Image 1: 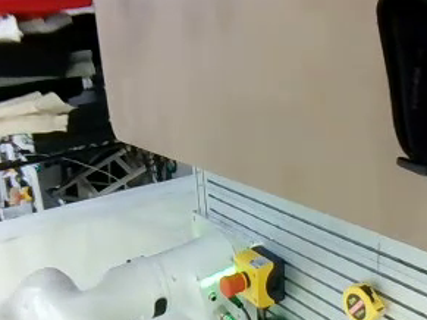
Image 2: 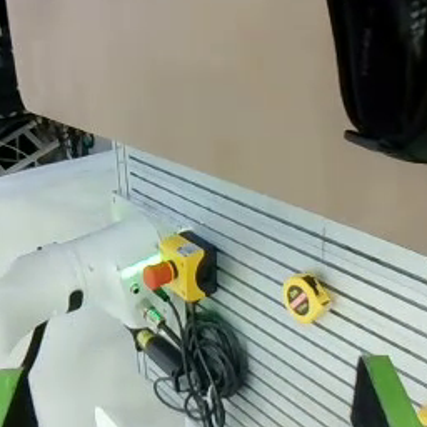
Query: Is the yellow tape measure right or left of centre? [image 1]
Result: right
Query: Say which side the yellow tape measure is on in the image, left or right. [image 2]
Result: right
